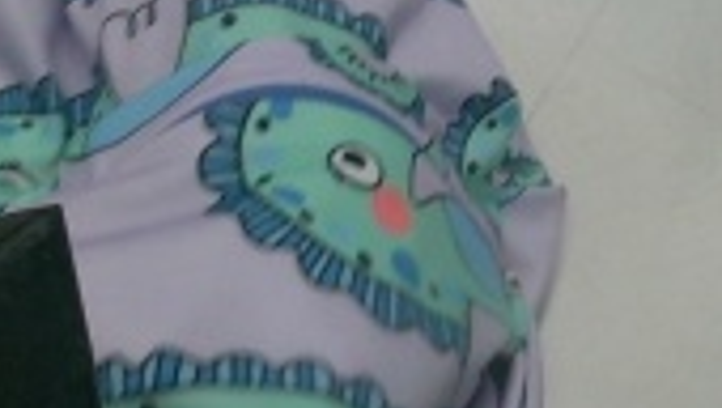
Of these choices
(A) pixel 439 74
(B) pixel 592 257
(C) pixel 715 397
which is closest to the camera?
(A) pixel 439 74

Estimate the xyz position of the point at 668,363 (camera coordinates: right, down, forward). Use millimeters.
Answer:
(83, 42, 236)

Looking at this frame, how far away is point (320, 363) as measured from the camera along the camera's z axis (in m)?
0.12

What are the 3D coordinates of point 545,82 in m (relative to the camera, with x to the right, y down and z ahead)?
(0.058, -0.038, 0.291)

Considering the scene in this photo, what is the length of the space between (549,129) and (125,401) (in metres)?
0.19

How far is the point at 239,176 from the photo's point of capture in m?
0.14

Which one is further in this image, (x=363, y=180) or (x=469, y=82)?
(x=469, y=82)

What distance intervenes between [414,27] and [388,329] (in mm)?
89

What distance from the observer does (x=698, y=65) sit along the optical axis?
12.15 inches

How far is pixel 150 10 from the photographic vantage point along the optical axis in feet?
0.62

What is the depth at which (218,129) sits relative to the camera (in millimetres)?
152

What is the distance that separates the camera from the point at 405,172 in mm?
158

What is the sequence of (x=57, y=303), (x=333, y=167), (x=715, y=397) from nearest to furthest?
(x=57, y=303) < (x=333, y=167) < (x=715, y=397)

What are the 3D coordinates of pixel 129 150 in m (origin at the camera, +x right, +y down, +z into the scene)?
(-0.037, -0.008, 0.160)

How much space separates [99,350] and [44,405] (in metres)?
0.04

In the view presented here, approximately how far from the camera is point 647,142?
28.3 centimetres

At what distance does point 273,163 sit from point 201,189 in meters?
0.01

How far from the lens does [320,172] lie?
147 mm

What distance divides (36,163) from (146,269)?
0.236ft

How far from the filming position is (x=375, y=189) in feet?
0.49

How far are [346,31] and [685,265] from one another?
5.15 inches

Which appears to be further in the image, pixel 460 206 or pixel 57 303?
pixel 460 206
